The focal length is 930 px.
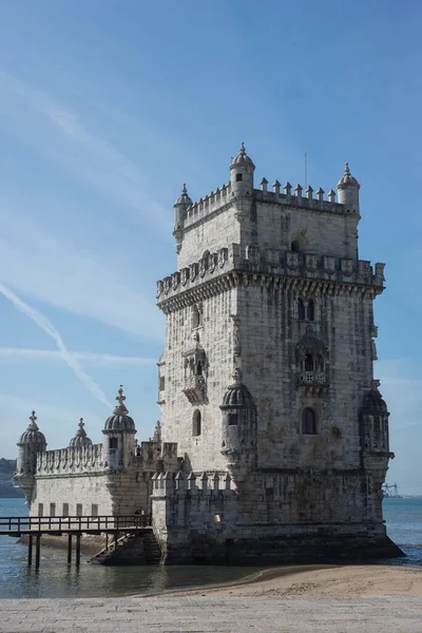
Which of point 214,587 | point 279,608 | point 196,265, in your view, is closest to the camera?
point 279,608

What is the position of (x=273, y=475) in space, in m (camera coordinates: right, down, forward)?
(3.31, 8.37, 48.81)

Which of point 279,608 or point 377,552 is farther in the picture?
point 377,552

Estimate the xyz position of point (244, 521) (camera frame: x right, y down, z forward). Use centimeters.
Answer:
(171, 1058, 4772)

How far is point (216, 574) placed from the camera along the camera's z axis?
4341 centimetres

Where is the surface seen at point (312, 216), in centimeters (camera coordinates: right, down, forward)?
(590, -578, 5366)

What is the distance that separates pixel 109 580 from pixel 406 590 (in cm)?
1410

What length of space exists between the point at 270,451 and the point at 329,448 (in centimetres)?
390

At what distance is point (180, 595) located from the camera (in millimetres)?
33219

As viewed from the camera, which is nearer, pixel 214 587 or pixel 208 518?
pixel 214 587

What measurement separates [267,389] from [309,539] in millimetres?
8260

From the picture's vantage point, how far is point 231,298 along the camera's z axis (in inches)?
1980

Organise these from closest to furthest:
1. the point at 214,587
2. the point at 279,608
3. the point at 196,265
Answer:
the point at 279,608 → the point at 214,587 → the point at 196,265

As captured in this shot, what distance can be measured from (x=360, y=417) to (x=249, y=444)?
774cm

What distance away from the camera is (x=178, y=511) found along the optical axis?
4669 centimetres

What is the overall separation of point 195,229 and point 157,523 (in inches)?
727

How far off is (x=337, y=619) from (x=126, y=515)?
93.9 ft

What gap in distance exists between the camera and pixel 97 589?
40.1 metres

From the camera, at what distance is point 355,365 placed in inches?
2071

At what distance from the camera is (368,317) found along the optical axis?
2117 inches

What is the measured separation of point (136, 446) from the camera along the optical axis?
54469 millimetres

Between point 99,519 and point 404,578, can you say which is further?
point 99,519

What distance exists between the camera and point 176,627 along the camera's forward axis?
2395 cm
